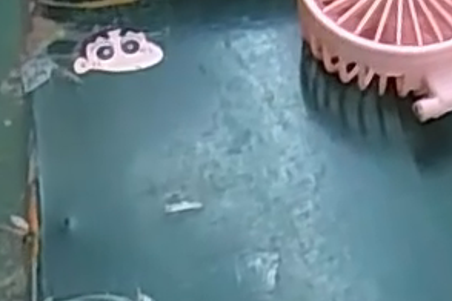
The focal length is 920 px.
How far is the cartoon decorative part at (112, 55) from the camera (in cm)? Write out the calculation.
Opposite edges: (74, 59), (164, 55)
True size: about 4.2 cm
Size in the image = sqrt((164 - 74)^2 + (59 - 55)^2) = 90 px
Depth = focal length * true size / size in the image = 920 * 4.2 / 90 = 42.9 cm
